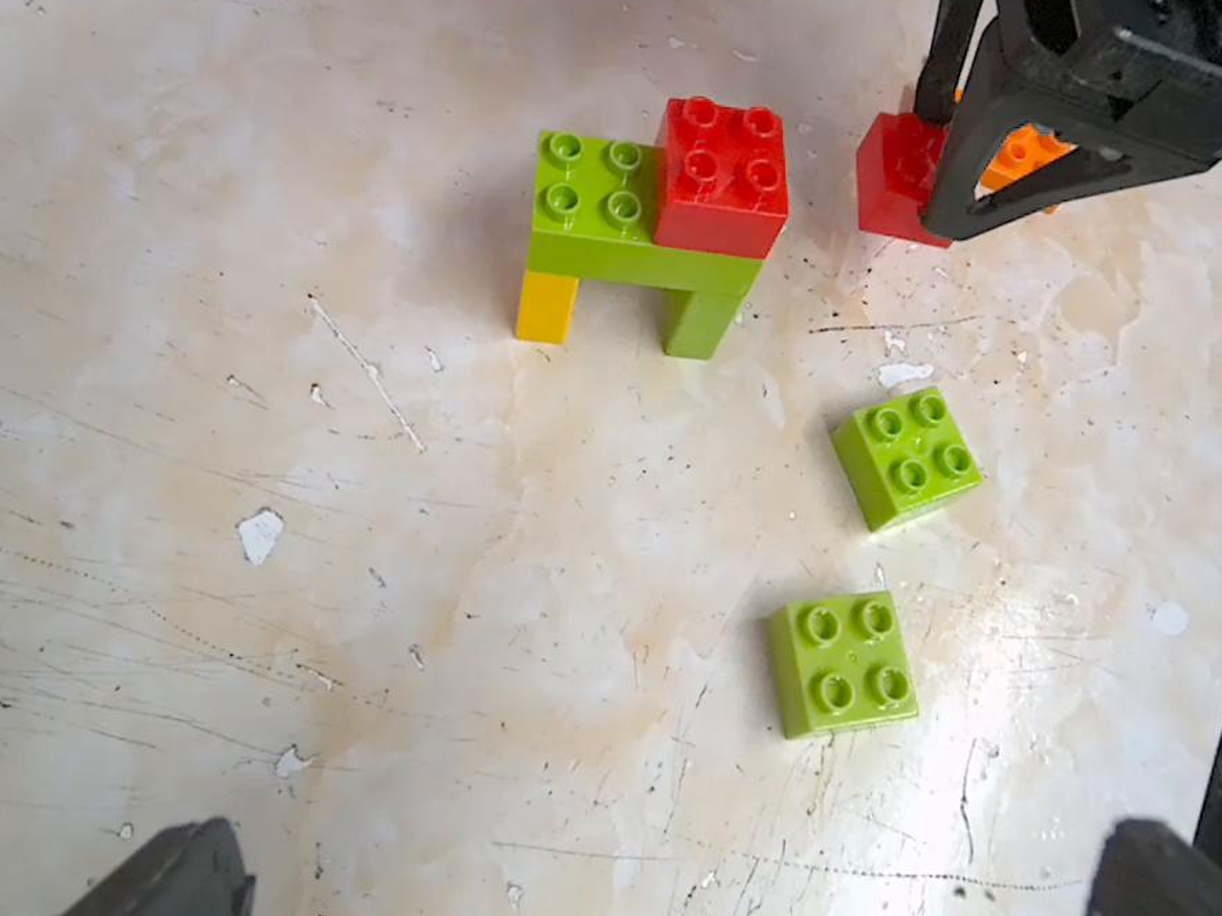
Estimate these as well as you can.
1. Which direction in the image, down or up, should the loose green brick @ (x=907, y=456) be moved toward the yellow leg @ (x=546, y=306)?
Up
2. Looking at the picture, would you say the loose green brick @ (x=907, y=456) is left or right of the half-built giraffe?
Right
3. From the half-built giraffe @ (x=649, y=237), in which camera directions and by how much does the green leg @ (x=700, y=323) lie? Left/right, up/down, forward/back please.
0.015 m right, 0.020 m down, 0.035 m forward
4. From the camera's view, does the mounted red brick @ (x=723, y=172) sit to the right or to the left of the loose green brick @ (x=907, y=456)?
Left
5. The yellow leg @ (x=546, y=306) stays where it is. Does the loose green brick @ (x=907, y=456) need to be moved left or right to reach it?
Left
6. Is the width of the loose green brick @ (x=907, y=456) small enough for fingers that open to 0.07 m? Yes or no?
Yes
